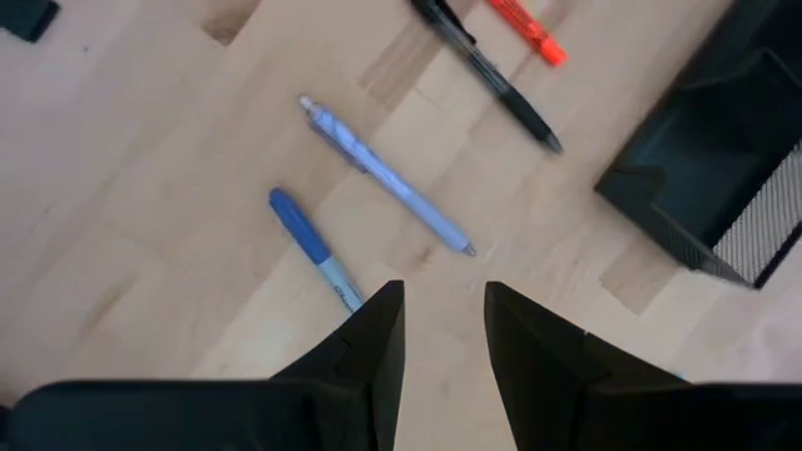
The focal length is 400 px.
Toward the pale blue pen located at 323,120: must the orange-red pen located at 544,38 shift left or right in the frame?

left

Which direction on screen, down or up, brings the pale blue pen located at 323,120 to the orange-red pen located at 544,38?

up

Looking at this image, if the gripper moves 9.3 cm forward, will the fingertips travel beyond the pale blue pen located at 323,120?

no

